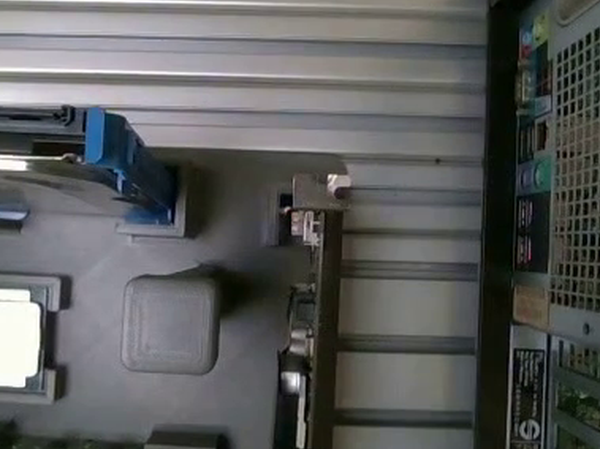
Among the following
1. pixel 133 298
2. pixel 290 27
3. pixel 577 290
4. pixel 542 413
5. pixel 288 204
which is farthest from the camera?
pixel 290 27

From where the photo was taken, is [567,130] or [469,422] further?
[469,422]

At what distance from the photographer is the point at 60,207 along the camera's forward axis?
0.947 ft

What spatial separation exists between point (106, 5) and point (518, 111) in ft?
0.73

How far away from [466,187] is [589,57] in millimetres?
95

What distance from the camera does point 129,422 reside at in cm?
31.5

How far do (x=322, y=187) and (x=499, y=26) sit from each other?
0.575 ft

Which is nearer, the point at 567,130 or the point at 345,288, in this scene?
the point at 567,130

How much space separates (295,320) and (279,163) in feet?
0.33

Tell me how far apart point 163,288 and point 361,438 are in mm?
187

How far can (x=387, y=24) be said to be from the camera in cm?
33.9

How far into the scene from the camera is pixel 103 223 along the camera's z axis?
1.046 feet

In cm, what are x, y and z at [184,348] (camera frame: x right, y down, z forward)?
(-3.4, 3.7, 18.3)

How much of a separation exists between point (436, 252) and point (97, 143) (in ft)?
0.71

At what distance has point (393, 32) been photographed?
1.113 ft

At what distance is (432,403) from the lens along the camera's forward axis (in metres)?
0.33

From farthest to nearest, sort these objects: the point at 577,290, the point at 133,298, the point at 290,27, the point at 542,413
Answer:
the point at 290,27 → the point at 542,413 → the point at 577,290 → the point at 133,298

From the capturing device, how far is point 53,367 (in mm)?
311

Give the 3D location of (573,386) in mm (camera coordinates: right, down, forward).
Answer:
(126, 75, 295)

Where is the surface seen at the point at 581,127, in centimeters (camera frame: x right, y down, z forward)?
(11.4, -3.9, 26.1)

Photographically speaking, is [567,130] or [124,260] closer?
[567,130]

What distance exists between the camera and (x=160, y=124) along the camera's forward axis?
331 millimetres

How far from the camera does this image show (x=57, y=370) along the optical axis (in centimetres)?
31.2
